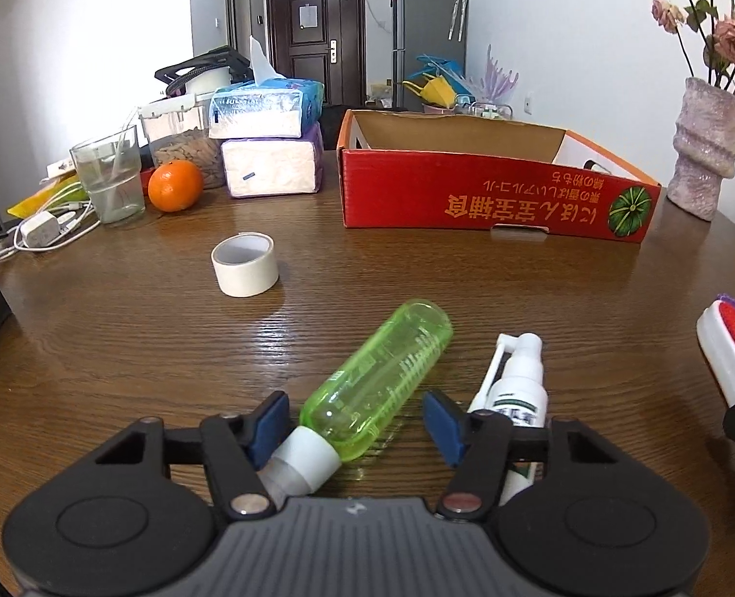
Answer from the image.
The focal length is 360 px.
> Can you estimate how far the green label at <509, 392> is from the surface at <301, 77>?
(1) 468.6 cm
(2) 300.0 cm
1
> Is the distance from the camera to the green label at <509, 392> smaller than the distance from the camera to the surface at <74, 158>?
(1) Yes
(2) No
1
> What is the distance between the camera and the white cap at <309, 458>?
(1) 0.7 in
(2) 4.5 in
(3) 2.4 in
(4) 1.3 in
2
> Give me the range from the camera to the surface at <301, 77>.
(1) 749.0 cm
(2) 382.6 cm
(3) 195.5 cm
2
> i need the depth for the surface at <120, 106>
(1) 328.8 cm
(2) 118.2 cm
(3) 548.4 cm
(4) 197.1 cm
4
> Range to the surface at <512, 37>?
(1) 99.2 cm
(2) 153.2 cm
2
